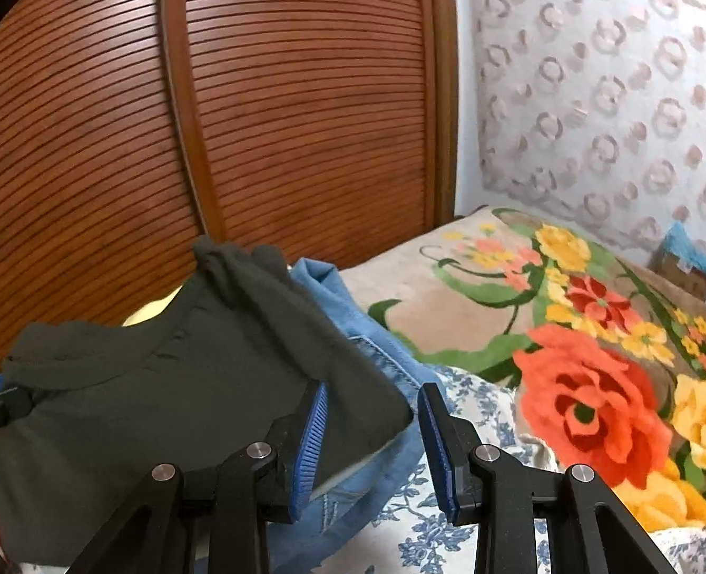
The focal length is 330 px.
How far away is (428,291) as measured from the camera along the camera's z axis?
0.717 metres

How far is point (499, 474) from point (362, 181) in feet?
2.727

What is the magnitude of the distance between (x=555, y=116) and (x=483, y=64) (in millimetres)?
504

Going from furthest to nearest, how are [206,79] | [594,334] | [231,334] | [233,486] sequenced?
[594,334] → [206,79] → [231,334] → [233,486]

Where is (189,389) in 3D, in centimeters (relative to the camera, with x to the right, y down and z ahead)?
(-7.8, 4.7, 13.5)

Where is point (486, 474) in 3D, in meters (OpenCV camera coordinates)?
(0.033, 0.046, 0.066)

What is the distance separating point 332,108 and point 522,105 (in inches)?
51.88

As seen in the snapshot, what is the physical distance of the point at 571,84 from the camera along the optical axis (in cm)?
110.4

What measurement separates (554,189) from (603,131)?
0.459 m

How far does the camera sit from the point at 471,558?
134 millimetres

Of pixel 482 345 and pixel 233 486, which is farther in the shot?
pixel 482 345

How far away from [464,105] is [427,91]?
1072 mm

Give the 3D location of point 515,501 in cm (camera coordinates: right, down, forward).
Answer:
(3.5, 4.7, 5.4)

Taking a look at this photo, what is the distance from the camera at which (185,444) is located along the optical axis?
0.117m

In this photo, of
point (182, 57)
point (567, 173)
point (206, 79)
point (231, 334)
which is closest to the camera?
point (231, 334)

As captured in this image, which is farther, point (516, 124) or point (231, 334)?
point (516, 124)

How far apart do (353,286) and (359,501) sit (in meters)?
0.607

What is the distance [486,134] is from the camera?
165.0cm

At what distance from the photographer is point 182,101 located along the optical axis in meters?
0.461

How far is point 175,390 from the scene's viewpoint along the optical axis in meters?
0.134

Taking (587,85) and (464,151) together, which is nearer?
(587,85)

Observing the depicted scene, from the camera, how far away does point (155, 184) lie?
53.3 centimetres

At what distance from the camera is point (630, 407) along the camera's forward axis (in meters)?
0.428
